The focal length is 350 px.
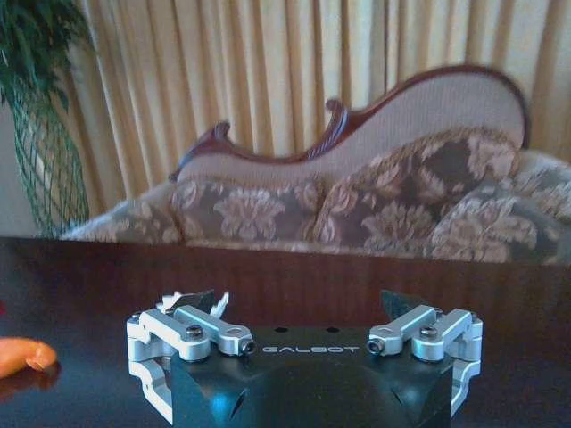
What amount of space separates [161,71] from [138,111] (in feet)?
1.061

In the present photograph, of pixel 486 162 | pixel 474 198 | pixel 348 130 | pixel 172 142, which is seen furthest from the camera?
pixel 172 142

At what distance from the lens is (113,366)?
1.171 ft

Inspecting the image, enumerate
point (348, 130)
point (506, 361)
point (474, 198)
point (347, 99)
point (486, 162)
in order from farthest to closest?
point (347, 99) → point (348, 130) → point (486, 162) → point (474, 198) → point (506, 361)

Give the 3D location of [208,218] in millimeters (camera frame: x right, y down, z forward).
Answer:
(-330, 14, 1581)

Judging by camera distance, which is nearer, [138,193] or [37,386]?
[37,386]

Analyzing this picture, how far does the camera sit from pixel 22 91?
1.772 metres

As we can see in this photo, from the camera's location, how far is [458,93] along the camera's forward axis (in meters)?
1.422

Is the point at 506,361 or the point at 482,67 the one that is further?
the point at 482,67

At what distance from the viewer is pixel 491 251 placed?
2.928 ft

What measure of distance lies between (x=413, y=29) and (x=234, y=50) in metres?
1.034

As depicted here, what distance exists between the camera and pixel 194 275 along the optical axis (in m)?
0.511

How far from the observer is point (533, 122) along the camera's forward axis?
1.893 metres

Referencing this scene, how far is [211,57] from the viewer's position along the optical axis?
7.132ft

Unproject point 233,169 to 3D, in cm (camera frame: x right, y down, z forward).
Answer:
(-24.1, -23.0, 175.2)

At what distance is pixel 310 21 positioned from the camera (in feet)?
6.431

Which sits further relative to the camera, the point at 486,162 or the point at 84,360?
the point at 486,162

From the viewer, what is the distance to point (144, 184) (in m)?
2.613

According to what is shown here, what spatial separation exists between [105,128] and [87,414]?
2.593m

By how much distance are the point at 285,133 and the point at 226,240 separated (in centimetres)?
94.8

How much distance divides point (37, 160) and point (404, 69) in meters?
2.129

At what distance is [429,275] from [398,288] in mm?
57

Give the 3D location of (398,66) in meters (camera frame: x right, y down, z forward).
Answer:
(0.657, -0.841, 1.953)
